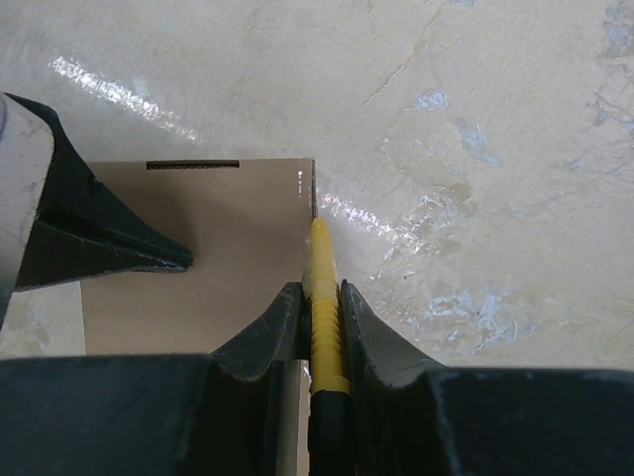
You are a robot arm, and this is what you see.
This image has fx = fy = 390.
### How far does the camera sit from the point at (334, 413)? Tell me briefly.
8.7cm from the camera.

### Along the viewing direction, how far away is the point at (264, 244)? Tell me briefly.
22.1cm from the camera.

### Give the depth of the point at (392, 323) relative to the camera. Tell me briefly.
Depth: 26.4cm.

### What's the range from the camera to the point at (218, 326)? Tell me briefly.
I'd estimate 22.4cm.

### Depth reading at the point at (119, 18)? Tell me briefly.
It's roughly 23.4cm from the lens.

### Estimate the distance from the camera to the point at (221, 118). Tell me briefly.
The depth is 24.4cm.

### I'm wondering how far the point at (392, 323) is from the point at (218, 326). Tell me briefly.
The distance is about 11.5cm.

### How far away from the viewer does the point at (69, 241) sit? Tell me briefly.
13.2cm from the camera.

